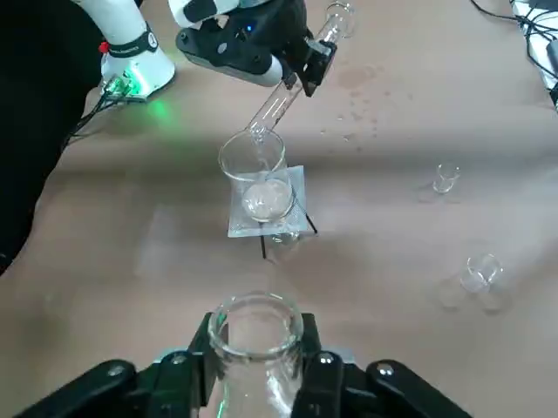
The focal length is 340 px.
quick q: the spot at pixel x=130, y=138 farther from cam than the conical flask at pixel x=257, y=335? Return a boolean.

True

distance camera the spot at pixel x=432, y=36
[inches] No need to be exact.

~35 inches.

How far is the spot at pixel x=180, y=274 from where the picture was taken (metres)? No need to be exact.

~0.66 metres.

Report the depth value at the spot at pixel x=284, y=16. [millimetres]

~336 millimetres.

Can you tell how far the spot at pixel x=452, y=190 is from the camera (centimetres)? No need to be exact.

~65 centimetres.

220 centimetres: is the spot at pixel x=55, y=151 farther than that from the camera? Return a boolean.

False

